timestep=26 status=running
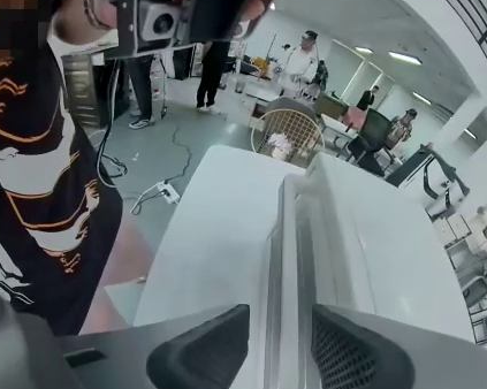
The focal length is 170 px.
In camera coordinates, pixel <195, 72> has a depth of 338.5 cm.
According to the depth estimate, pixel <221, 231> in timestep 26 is 43.3 cm from the camera.
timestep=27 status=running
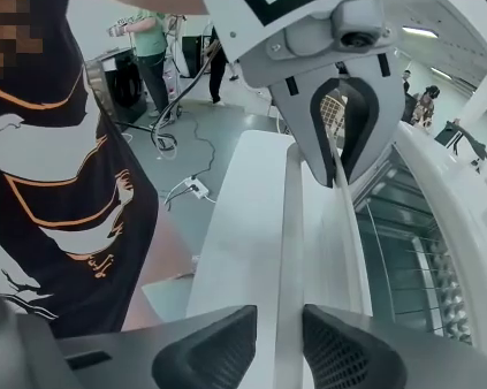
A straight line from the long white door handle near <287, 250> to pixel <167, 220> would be 40.8 cm long.
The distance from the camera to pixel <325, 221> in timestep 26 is 16.4 cm.
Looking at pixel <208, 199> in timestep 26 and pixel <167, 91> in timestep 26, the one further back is pixel <167, 91> in timestep 26.
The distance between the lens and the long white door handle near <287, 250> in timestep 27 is 11.3 cm.
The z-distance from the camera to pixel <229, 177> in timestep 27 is 46.7 cm.
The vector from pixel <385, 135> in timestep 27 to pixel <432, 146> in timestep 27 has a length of 11.2 cm.
